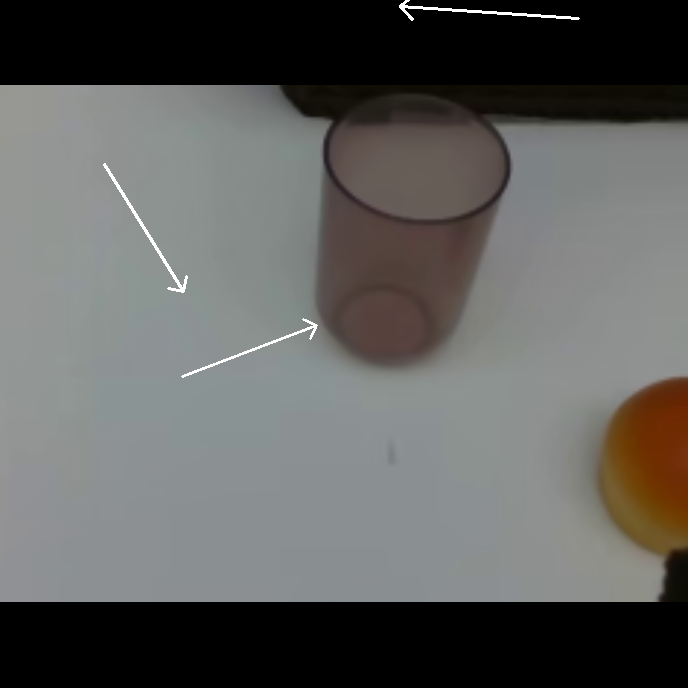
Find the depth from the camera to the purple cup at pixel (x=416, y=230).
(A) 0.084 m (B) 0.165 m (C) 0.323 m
C
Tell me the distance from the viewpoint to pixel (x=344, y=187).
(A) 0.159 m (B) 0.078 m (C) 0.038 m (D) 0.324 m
D
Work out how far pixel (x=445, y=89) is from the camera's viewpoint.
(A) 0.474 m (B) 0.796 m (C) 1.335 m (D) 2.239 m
A
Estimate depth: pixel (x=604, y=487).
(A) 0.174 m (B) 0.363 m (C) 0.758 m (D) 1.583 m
B
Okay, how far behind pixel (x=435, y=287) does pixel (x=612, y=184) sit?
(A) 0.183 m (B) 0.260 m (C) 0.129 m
C
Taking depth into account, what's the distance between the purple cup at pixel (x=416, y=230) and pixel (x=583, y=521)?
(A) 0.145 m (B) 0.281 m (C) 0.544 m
A
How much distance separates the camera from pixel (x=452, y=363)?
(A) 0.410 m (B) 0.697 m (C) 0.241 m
A
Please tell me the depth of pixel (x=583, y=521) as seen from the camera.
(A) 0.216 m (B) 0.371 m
B
